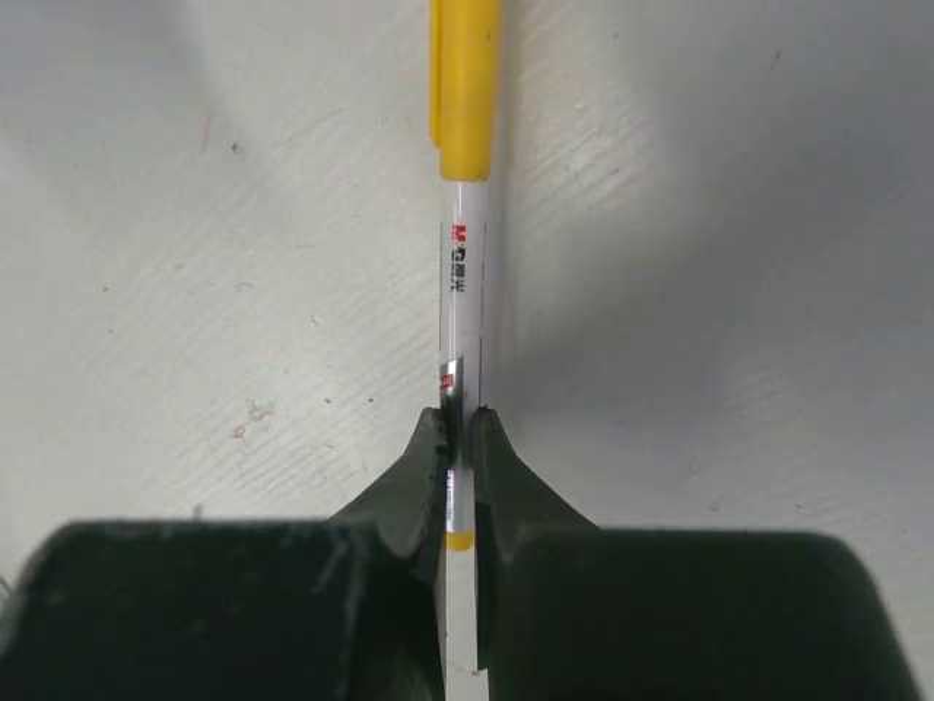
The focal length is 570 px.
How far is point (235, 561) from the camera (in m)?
0.03
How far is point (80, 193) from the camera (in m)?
0.18
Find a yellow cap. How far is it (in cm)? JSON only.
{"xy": [464, 25], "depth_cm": 10.8}
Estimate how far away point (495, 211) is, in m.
0.14
